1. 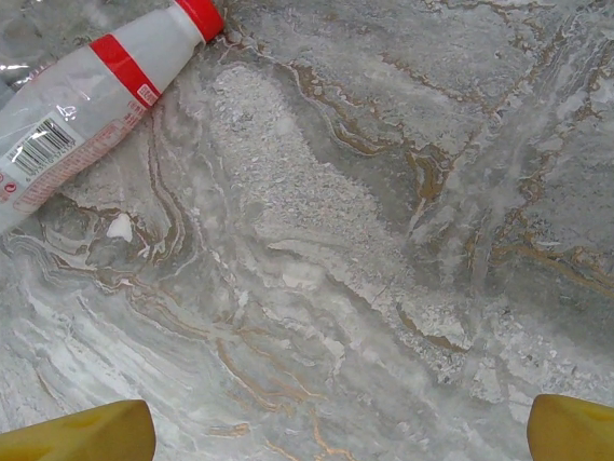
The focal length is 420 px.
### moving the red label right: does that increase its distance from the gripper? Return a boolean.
False

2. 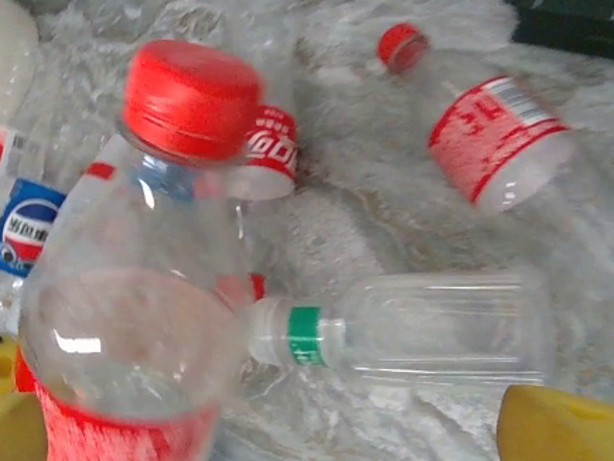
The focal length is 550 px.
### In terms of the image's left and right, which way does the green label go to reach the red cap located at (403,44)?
Right.

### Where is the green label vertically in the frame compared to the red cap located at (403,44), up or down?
Down.

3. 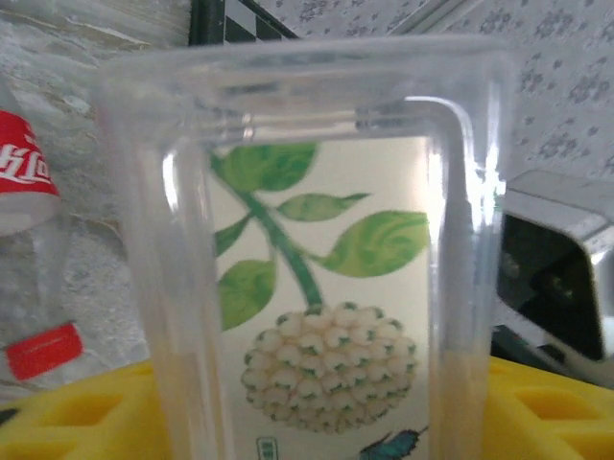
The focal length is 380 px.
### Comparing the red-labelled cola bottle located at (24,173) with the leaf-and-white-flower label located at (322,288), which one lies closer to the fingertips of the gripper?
The leaf-and-white-flower label.

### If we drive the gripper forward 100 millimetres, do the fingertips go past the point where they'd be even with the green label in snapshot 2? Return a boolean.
False

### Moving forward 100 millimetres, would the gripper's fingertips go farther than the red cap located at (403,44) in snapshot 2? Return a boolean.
False

